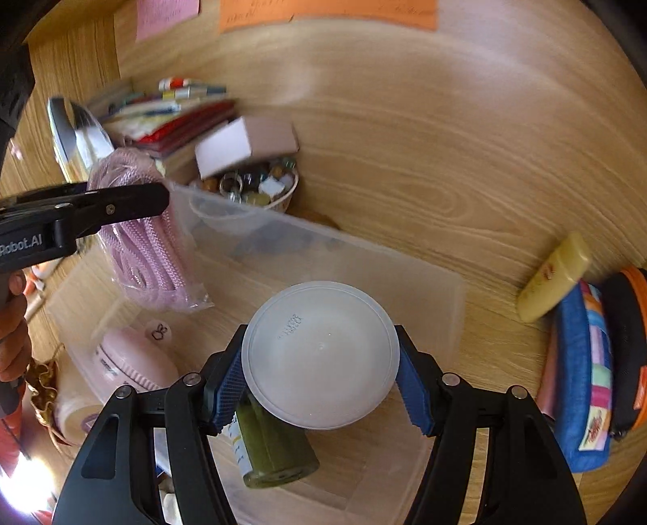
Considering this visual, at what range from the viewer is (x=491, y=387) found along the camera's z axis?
0.483 feet

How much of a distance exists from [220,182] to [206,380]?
0.176 meters

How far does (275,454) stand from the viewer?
3.48 inches

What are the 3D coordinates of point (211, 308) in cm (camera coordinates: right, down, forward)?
(-8.9, 3.3, 19.1)

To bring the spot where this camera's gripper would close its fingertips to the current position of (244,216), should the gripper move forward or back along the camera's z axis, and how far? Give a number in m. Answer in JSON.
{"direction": "forward", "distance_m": 0.040}

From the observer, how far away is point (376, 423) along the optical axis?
13.8 cm

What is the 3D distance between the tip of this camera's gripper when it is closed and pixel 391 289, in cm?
5.7

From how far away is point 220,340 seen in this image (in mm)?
175

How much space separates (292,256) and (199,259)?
10.6 cm

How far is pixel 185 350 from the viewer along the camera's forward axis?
16.6cm

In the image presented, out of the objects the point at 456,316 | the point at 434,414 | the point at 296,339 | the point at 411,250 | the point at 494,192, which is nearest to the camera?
the point at 434,414

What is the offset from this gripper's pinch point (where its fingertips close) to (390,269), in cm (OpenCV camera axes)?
(4.1, -3.6, 1.4)

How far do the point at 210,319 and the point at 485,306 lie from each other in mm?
242

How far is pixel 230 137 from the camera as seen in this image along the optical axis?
168 mm

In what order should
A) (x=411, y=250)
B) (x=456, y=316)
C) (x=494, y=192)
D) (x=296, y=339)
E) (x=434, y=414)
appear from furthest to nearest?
(x=411, y=250) > (x=494, y=192) > (x=456, y=316) > (x=296, y=339) > (x=434, y=414)

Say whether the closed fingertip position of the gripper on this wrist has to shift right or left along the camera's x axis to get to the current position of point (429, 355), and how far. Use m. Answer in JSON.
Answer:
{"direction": "right", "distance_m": 0.041}

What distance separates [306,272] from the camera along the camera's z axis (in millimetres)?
187

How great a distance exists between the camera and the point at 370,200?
233 millimetres

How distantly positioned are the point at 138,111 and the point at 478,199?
33.5cm

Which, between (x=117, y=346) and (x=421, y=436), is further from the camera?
(x=421, y=436)

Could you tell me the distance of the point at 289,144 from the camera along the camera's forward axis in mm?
211

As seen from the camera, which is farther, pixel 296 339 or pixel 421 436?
pixel 421 436

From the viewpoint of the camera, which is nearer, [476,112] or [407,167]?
[476,112]

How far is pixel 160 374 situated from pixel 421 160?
0.788ft

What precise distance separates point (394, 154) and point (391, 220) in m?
0.068

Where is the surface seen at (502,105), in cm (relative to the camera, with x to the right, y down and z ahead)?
(13.4, -12.0, 11.6)

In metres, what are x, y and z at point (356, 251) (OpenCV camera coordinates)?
(0.022, -0.010, 0.145)
